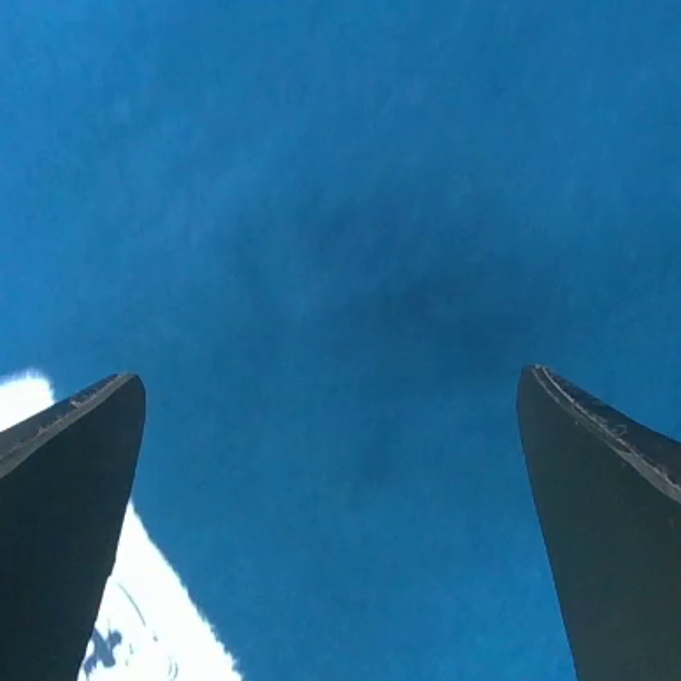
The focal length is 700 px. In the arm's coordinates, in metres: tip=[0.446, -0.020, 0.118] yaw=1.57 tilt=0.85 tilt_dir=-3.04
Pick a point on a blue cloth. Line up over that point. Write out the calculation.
Blue cloth: at (311, 150)
Spot straight below the gripper: (370, 345)
Gap right in the picture ~ -0.019 m
Gap up in the picture ~ 0.066 m
Picture right, in the arm's axes = (cos(yaw), sin(yaw)) = (cos(1.57), sin(1.57)) = (0.001, 1.000)
Picture up, in the arm's axes = (-sin(yaw), cos(yaw)) = (-1.000, 0.001)
Move = gap right * picture right + gap up * picture up = -0.019 * (0.001, 1.000) + 0.066 * (-1.000, 0.001) = (-0.066, -0.019) m
New position = tip + move = (0.446, -0.020) + (-0.066, -0.019) = (0.380, -0.039) m
Distance to move = sqrt((-0.066)**2 + (-0.019)**2) = 0.069 m
Lined up to begin with (within 0.02 m)? 0.069 >= 0.02, so no
